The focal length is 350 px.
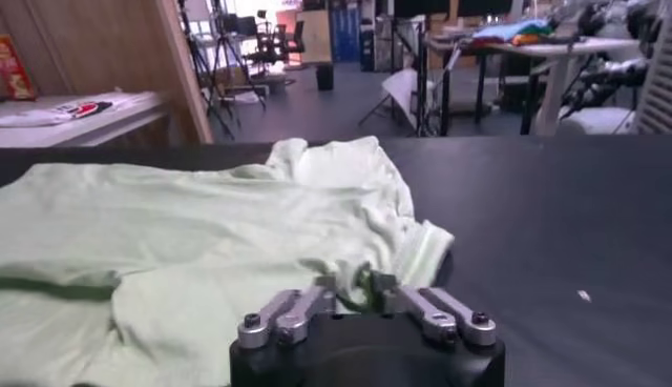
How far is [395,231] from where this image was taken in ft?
0.919

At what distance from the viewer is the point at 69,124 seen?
2.656 feet

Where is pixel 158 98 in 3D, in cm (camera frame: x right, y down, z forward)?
(-55.7, -30.9, 105.7)

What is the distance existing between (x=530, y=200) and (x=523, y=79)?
355.3 centimetres

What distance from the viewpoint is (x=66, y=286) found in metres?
0.261

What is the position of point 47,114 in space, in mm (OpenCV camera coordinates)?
(-726, -211, 853)

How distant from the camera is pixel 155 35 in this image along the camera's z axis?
1.233 m

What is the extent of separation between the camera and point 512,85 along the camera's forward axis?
3.342 meters

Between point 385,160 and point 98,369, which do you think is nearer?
point 98,369

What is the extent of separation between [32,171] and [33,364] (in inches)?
15.96

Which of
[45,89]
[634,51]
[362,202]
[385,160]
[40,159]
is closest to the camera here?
[362,202]

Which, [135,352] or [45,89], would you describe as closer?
[135,352]

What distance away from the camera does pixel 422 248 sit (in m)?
0.254

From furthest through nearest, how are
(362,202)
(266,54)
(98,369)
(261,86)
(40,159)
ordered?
(266,54)
(261,86)
(40,159)
(362,202)
(98,369)

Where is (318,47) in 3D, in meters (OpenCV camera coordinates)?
(-0.385, -2.877, 6.576)

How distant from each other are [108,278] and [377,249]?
0.658 feet

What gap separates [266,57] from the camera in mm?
5826

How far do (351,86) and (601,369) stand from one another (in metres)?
5.013

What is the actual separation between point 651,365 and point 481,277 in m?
0.097

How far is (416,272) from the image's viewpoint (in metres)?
0.260

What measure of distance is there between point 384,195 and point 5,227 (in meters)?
0.405

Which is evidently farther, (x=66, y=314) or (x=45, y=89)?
(x=45, y=89)

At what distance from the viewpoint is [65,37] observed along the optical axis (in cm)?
126.9
